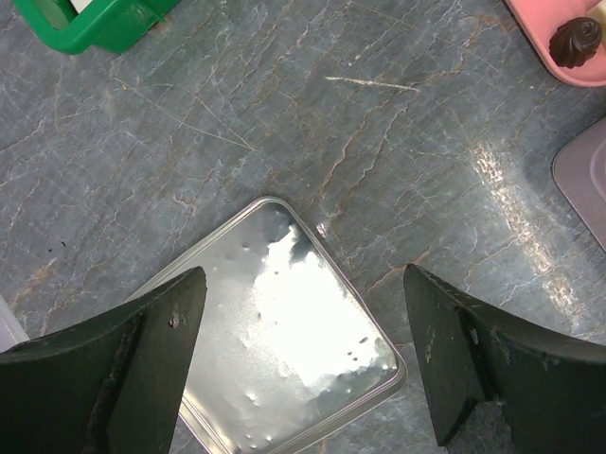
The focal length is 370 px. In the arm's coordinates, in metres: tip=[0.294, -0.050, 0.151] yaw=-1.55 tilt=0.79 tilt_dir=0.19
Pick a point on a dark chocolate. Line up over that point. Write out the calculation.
Dark chocolate: at (575, 42)
Going straight down, the gripper lands at: (336, 234)
Error right in the picture ≈ 0.152 m
Error up in the picture ≈ 0.127 m
Picture right, in the arm's axes = (cos(yaw), sin(yaw)) = (cos(-1.55), sin(-1.55)) = (0.021, -1.000)
Picture up, in the arm's axes = (-sin(yaw), cos(yaw)) = (1.000, 0.021)
Move = error right × picture right + error up × picture up = 0.152 × (0.021, -1.000) + 0.127 × (1.000, 0.021) = (0.130, -0.149) m
New position = tip + move = (0.294, -0.050) + (0.130, -0.149) = (0.424, -0.199) m
Length of the move = √(0.130² + (-0.149)²) = 0.198 m
Lined up already (within 0.02 m)? 0.198 ≥ 0.02, so no
